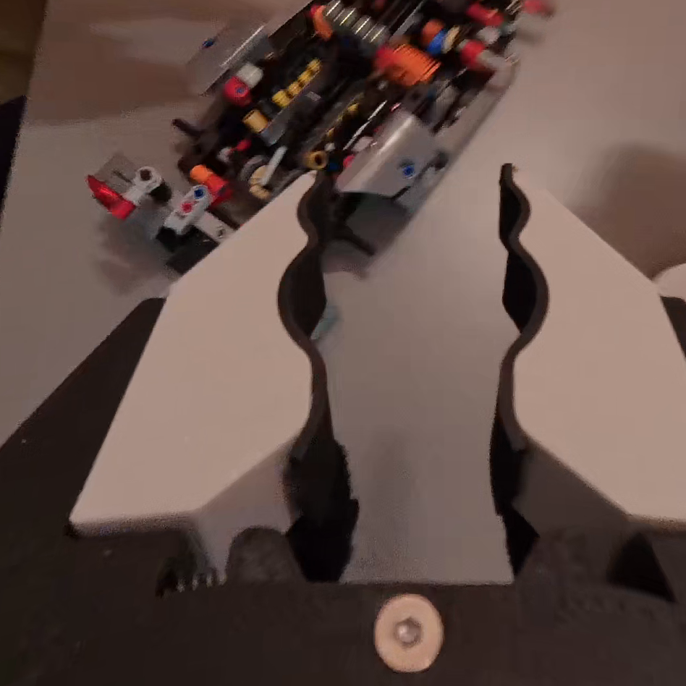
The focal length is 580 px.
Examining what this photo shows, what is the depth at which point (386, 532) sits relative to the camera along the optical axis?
0.841 ft

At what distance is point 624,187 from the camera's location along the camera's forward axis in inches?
10.56

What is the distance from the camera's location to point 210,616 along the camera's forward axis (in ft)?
0.189

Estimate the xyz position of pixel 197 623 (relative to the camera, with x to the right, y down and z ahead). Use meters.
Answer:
(-0.011, 0.023, 0.057)

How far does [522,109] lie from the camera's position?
11.03 inches

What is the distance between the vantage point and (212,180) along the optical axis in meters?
0.260

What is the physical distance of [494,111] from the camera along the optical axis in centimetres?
28.2

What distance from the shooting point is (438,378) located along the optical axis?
0.264 metres

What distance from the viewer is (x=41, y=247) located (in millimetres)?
292

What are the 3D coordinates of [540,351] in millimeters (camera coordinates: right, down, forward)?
(29, 0, 82)

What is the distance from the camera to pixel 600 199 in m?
0.269
